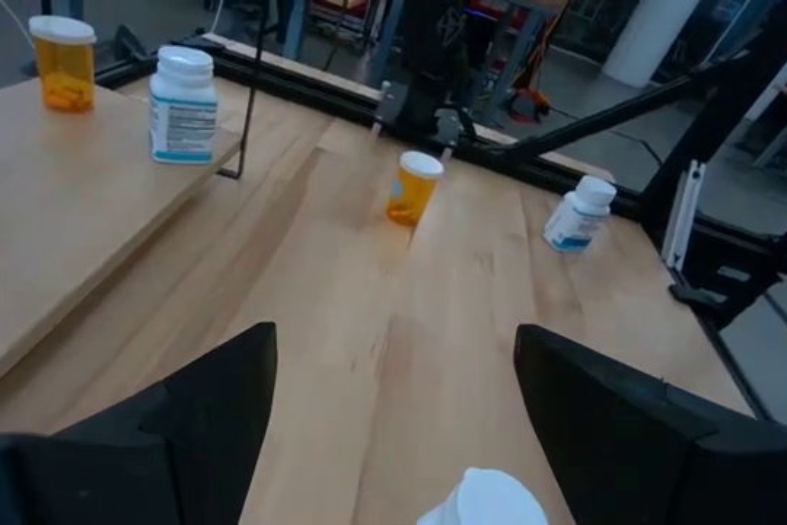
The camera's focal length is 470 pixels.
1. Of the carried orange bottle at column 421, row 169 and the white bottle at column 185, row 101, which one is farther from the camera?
the carried orange bottle
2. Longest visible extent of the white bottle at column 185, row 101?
8.8 cm
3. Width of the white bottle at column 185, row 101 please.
4.8 cm
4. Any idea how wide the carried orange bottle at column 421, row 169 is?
3.9 cm
